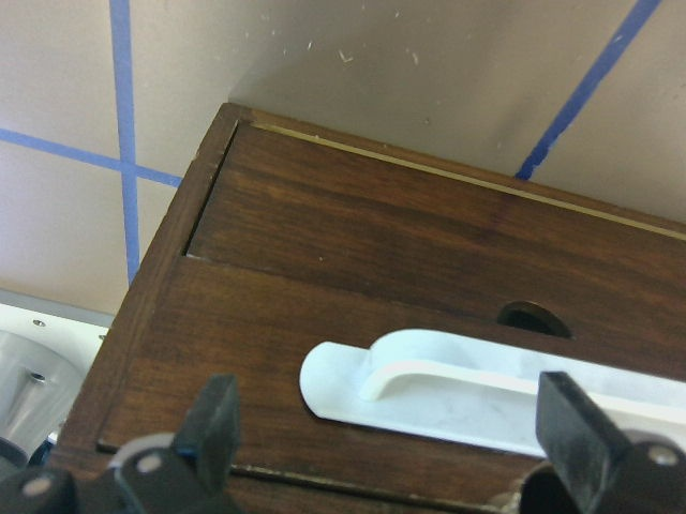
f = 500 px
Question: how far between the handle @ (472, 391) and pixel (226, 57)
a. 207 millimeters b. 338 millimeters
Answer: a

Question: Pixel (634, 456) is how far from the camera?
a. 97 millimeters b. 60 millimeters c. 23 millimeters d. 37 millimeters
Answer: a

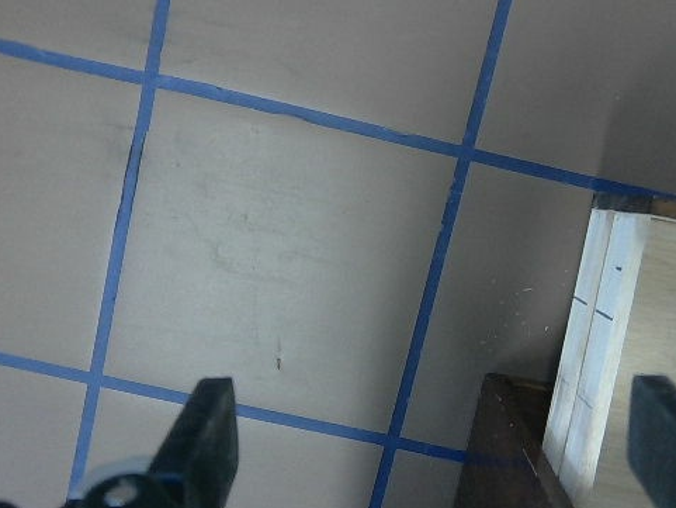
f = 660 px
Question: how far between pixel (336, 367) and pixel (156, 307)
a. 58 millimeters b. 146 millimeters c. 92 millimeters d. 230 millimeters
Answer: b

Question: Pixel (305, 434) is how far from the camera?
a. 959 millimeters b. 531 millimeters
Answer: b

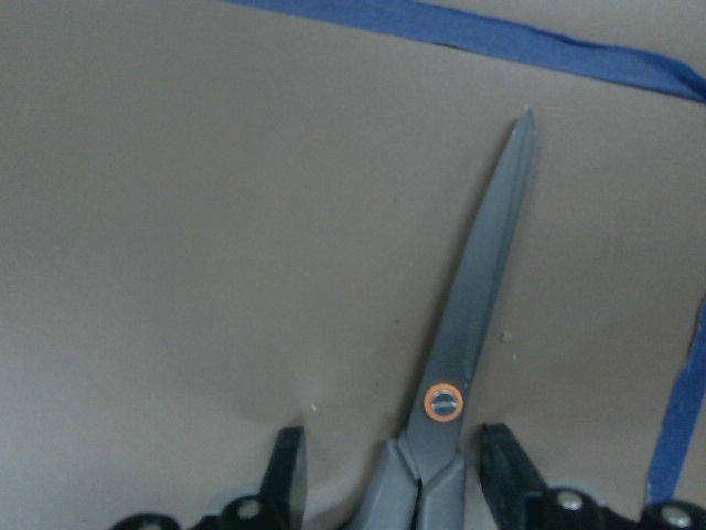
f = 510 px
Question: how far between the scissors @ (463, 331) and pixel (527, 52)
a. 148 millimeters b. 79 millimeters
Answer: b

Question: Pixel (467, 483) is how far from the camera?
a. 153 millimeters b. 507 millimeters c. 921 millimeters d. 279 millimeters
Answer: a

